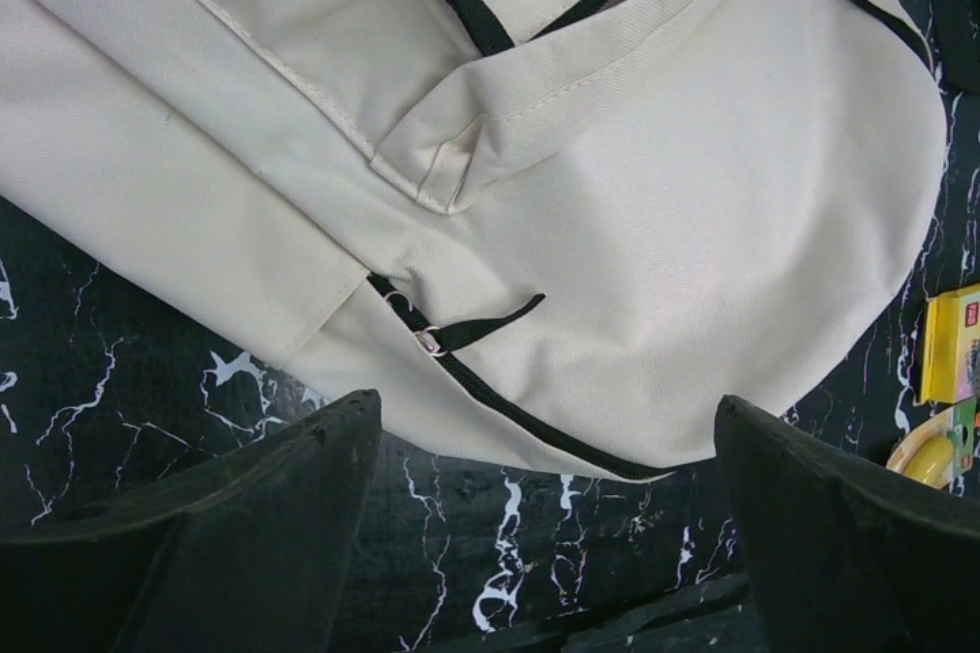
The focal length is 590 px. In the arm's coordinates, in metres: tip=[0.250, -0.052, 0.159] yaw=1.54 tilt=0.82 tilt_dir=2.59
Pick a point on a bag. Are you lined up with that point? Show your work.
Bag: at (546, 216)
Where the gripper would land, going straight down: (435, 338)
Error right in the image ≈ 0.045 m
Error up in the image ≈ 0.046 m
Image right, in the arm's axes = (cos(yaw), sin(yaw)) = (cos(1.54), sin(1.54)) = (0.031, 1.000)
Image up, in the arm's axes = (-sin(yaw), cos(yaw)) = (-1.000, 0.031)
Move = error right × image right + error up × image up = 0.045 × (0.031, 1.000) + 0.046 × (-1.000, 0.031) = (-0.045, 0.046) m
Goal = tip + move = (0.250, -0.052) + (-0.045, 0.046) = (0.205, -0.006) m
Length of the move = √((-0.045)² + 0.046²) = 0.064 m
Lined up (within 0.02 m)? 0.064 ≥ 0.02, so no
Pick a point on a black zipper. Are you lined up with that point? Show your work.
Black zipper: at (630, 470)
Where the gripper would land, going straight down: (435, 338)
Error right in the image ≈ 0.070 m
Error up in the image ≈ -0.055 m
Image right, in the arm's axes = (cos(yaw), sin(yaw)) = (cos(1.54), sin(1.54)) = (0.031, 1.000)
Image up, in the arm's axes = (-sin(yaw), cos(yaw)) = (-1.000, 0.031)
Move = error right × image right + error up × image up = 0.070 × (0.031, 1.000) + (-0.055) × (-1.000, 0.031) = (0.057, 0.068) m
Goal = tip + move = (0.250, -0.052) + (0.057, 0.068) = (0.307, 0.016) m
Length of the move = √(0.057² + 0.068²) = 0.089 m
Lined up (within 0.02 m)? 0.089 ≥ 0.02, so no
